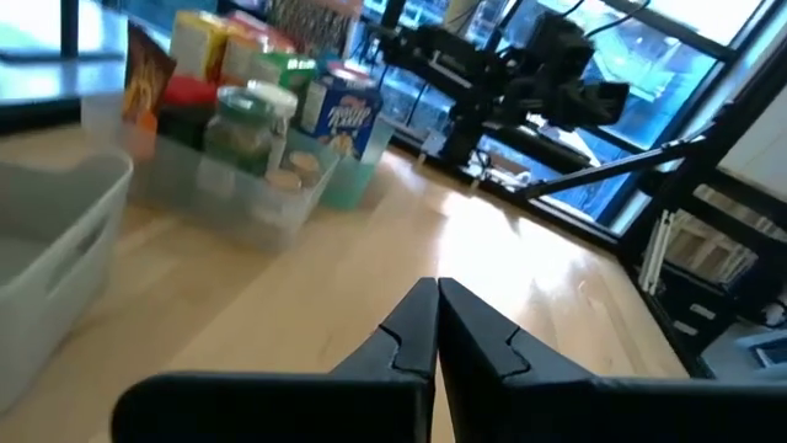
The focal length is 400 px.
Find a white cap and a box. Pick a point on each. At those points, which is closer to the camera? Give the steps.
White cap: pixel (268, 91), depth ~ 34.3 cm
Box: pixel (201, 30), depth ~ 39.0 cm
Comparison: 34.3 < 39.0
Closer: white cap
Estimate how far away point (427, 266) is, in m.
0.429
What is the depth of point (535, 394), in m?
0.046
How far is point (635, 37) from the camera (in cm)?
286.0
